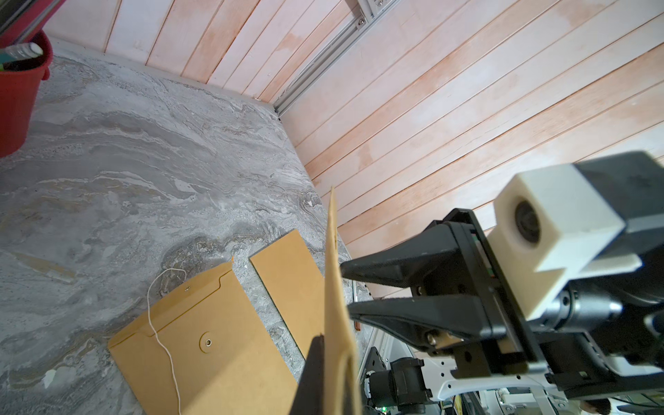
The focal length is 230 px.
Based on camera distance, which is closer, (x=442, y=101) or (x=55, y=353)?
(x=55, y=353)

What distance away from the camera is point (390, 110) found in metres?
0.700

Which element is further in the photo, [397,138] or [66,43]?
[397,138]

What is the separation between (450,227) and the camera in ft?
0.561

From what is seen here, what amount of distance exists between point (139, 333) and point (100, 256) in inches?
3.67

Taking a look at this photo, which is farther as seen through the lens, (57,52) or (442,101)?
(442,101)

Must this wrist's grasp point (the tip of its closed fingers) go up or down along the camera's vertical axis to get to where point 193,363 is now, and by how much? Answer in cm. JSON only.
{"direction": "down", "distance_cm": 12.4}

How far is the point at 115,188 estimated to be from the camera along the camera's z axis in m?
0.302

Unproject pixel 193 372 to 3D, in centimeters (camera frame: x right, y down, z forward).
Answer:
(-16.1, 18.2, 28.3)

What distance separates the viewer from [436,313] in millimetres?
135

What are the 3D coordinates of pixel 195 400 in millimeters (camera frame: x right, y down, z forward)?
(-153, 206, 272)

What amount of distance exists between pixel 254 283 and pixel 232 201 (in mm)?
154

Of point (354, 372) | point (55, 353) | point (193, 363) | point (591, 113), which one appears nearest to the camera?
point (354, 372)

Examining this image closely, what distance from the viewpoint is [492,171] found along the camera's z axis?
24.94 inches

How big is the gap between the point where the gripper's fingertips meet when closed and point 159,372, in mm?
273

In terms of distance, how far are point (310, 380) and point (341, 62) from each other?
80.7 centimetres

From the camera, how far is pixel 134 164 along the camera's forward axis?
0.334 m

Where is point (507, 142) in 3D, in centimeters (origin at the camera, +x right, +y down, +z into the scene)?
(47.5, -17.0, 60.8)

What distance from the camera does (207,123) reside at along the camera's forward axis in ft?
1.589

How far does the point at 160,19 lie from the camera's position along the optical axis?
399 mm

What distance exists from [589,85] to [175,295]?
35.51 inches

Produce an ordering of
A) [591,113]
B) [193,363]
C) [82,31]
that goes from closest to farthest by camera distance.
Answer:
[193,363] → [82,31] → [591,113]

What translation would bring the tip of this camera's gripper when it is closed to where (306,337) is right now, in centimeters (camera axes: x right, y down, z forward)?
(-3.8, 17.6, 35.4)

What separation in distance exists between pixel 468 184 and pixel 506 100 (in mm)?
210

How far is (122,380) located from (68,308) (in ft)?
0.281

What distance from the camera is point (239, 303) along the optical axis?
367 mm

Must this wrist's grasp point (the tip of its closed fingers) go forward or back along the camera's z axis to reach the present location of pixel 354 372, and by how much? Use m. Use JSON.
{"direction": "back", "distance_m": 0.023}
